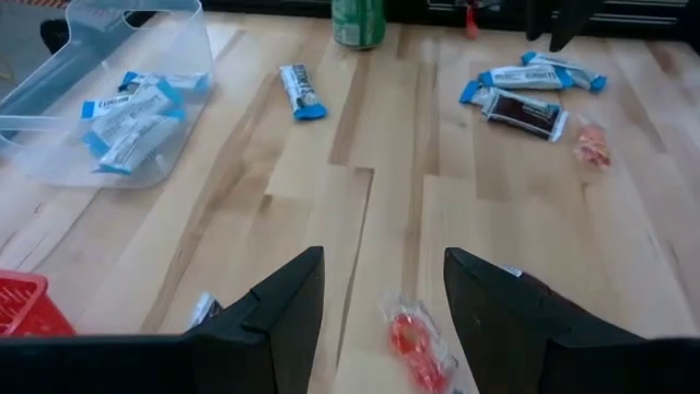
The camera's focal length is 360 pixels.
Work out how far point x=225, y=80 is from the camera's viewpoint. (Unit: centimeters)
About 40.0 cm.
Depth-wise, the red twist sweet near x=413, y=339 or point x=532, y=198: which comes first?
The red twist sweet near x=413, y=339.
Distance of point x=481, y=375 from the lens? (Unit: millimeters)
About 82 mm.
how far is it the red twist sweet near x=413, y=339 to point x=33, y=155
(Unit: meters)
About 0.336 m.
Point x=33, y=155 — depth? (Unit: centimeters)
About 29.2 cm.
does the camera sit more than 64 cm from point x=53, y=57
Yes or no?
No.
